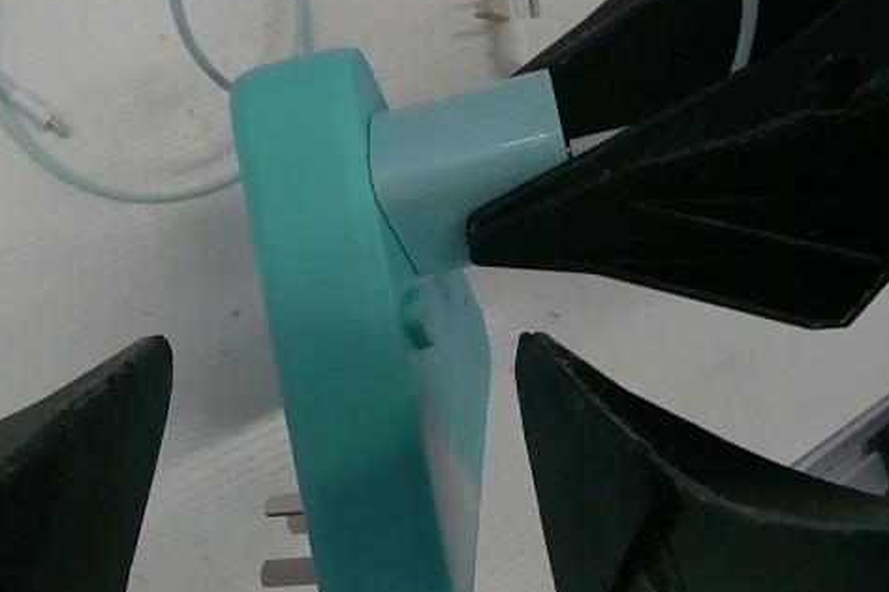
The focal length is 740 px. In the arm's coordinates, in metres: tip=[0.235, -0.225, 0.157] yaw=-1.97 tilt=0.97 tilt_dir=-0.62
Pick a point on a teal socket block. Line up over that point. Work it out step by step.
Teal socket block: at (380, 337)
Where the gripper would land: (331, 337)
Gap right in the image ≈ 0.009 m
Gap up in the image ≈ 0.001 m
Image right, in the arm's axes = (cos(yaw), sin(yaw)) = (cos(-1.97), sin(-1.97)) = (-0.389, -0.921)
Image up, in the arm's axes = (-sin(yaw), cos(yaw)) = (0.921, -0.389)
Move = gap right × image right + gap up × image up = 0.009 × (-0.389, -0.921) + 0.001 × (0.921, -0.389) = (-0.003, -0.009) m
Target = tip + move = (0.235, -0.225) + (-0.003, -0.009) = (0.232, -0.234) m
Distance to move = √((-0.003)² + (-0.009)²) = 0.009 m
Lined up to begin with (within 0.02 m)? 0.009 < 0.02, so yes
